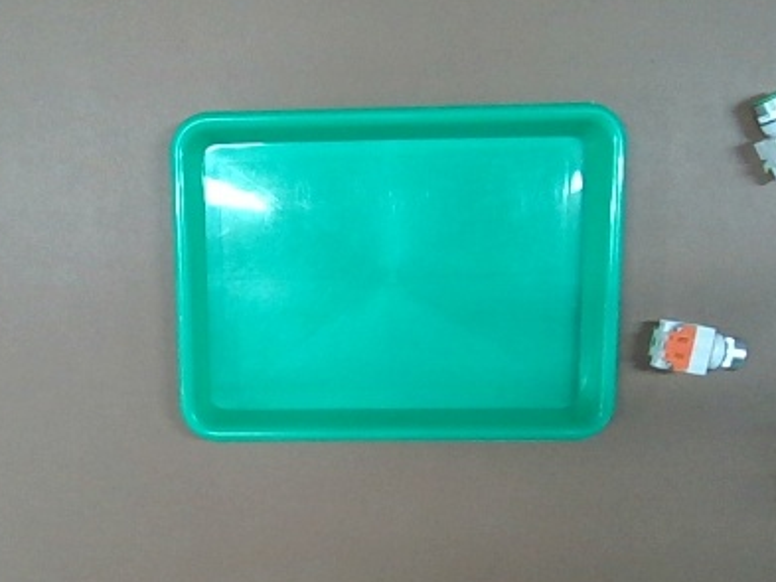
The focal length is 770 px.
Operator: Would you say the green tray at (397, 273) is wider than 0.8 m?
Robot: no
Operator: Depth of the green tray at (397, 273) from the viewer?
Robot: 0.607 m
